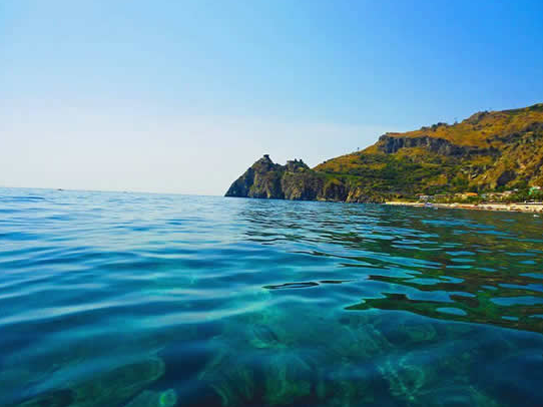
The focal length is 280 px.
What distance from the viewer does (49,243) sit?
11424mm

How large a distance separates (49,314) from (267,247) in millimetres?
8418

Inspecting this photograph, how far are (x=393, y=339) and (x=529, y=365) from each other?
1.78 meters

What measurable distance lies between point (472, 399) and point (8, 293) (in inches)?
339

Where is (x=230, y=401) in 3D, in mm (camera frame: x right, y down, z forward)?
(-452, 2213, 3074)

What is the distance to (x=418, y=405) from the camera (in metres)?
3.12

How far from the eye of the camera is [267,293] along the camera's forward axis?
6714 millimetres

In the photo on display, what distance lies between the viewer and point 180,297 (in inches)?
244

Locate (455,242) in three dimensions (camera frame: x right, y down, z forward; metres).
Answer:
(10.96, 2.34, 16.41)

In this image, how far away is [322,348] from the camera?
14.0ft

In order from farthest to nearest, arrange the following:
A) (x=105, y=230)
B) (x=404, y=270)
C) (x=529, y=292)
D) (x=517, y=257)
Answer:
1. (x=105, y=230)
2. (x=517, y=257)
3. (x=404, y=270)
4. (x=529, y=292)

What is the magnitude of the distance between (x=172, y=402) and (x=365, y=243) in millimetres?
13313

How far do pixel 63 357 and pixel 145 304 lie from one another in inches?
77.4

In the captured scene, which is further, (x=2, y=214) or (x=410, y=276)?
(x=2, y=214)

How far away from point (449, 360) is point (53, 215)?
2690 cm

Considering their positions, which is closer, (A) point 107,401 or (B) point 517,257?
(A) point 107,401

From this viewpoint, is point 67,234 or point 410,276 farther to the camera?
point 67,234

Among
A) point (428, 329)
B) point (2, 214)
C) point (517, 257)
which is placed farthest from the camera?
point (2, 214)

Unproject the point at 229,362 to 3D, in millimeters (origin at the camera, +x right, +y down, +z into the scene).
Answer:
(-572, 2194, 3797)

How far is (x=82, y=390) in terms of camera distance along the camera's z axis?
124 inches

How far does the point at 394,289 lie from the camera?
7.16m

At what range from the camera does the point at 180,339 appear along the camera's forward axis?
173 inches

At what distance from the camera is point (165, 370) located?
358cm
